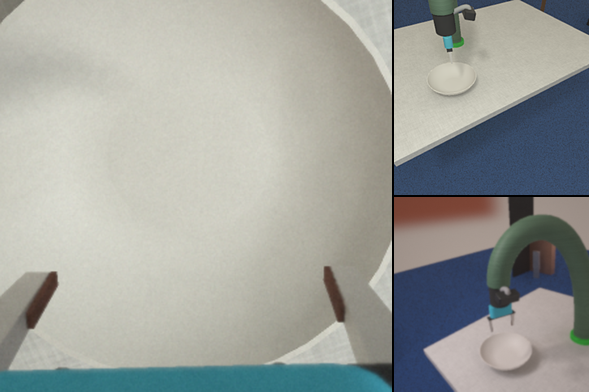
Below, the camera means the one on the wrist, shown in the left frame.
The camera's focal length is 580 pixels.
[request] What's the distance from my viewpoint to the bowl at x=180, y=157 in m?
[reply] approximately 0.275 m
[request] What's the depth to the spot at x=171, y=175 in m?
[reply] approximately 0.278 m
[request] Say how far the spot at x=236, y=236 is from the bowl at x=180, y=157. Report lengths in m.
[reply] approximately 0.048 m
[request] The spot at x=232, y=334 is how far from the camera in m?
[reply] approximately 0.279 m
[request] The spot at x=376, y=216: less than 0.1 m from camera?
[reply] no
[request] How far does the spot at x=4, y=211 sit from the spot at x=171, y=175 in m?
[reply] approximately 0.075 m
